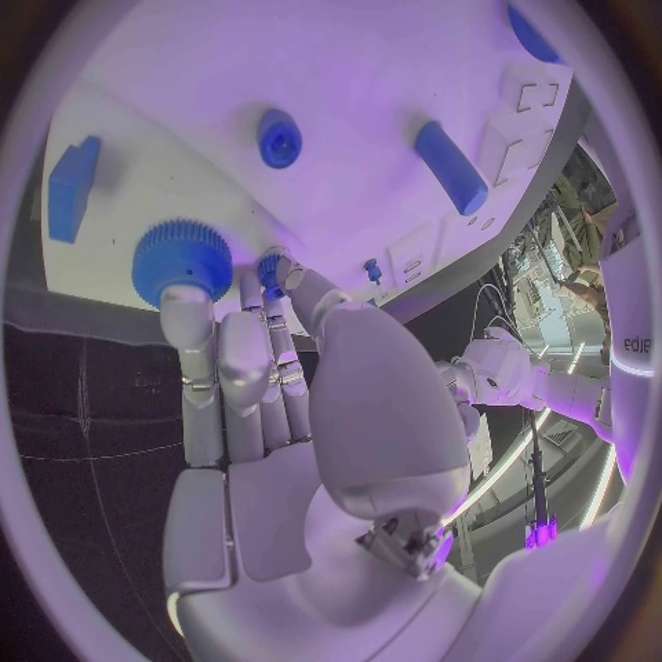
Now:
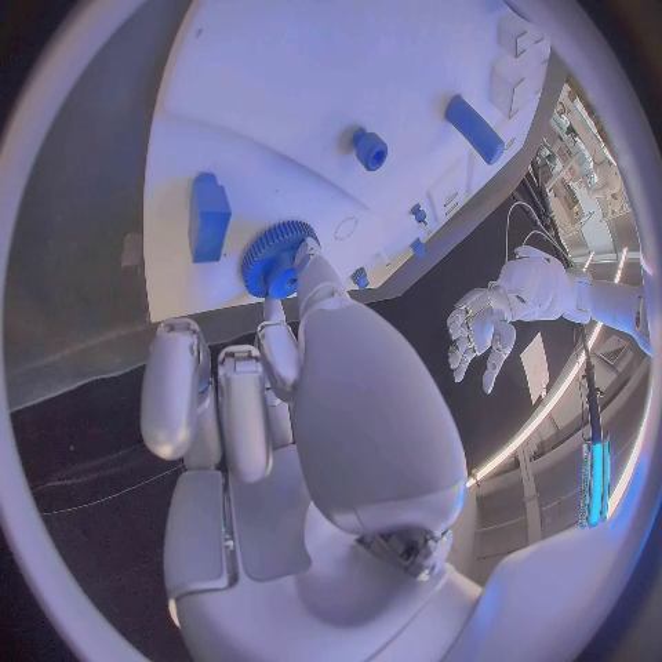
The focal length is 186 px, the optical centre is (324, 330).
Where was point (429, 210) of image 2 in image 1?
[387, 271]
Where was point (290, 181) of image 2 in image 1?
[189, 171]
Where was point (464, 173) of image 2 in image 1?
[432, 240]
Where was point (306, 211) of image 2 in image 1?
[214, 219]
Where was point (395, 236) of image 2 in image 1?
[343, 289]
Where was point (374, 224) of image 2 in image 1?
[314, 265]
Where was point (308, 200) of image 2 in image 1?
[215, 204]
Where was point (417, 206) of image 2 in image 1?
[372, 261]
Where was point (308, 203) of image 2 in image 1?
[216, 208]
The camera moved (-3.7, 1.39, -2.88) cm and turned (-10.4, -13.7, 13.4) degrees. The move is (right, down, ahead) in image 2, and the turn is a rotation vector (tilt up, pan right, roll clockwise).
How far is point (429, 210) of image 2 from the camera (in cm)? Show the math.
In image 1: (387, 271)
Lens distortion: too large to triangulate
Estimated depth ≈ 20.7 cm
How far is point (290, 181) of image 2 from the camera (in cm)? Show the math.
In image 1: (189, 171)
Lens distortion: too large to triangulate
Estimated depth ≈ 8.7 cm
